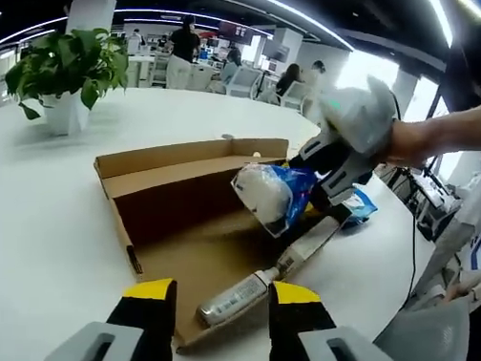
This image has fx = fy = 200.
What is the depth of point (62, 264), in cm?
18.6
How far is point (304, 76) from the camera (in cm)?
278.5
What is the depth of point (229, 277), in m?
0.237
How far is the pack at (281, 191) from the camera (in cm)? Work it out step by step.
Actual size ≈ 7.7 cm
Endpoints: (257, 164), (301, 214)
Apparent size = √((301 - 257)² + (214 - 164)²) = 67 px
Distance = focal length × actual size / apparent size = 200 × 7.7 / 67 = 23.0 cm
